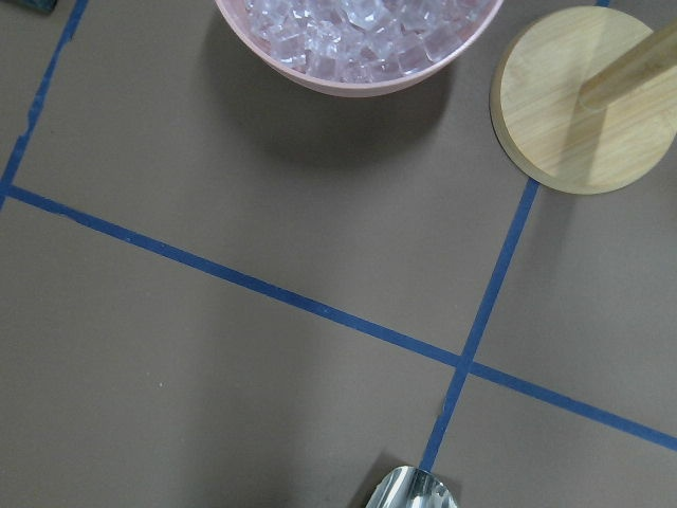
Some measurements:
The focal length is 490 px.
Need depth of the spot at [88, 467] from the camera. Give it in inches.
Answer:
roughly 15.3 inches
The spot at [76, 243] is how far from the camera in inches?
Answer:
roughly 15.6 inches
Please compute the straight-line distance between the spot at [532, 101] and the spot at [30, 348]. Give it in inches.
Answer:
roughly 17.6 inches
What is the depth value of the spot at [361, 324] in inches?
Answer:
roughly 15.4 inches
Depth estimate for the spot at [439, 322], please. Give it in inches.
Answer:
roughly 15.4 inches
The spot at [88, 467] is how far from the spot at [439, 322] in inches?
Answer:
roughly 11.9 inches
